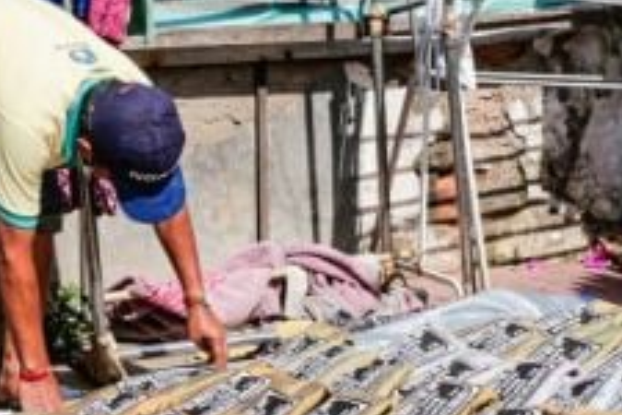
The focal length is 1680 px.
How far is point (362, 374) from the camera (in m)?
4.023
